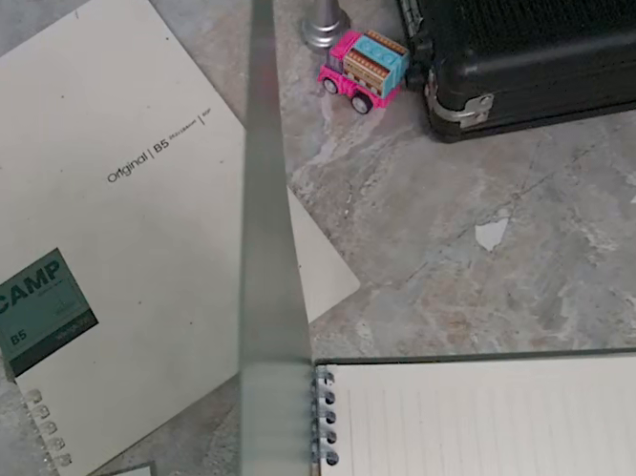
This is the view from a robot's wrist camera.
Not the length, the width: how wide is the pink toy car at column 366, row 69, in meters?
Best guess: 0.05m.
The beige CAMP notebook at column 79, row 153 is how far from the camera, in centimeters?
It's 40cm away.
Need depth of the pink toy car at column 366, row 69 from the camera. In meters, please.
0.36m.
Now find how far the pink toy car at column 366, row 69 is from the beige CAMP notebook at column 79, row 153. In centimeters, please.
They're about 18cm apart.
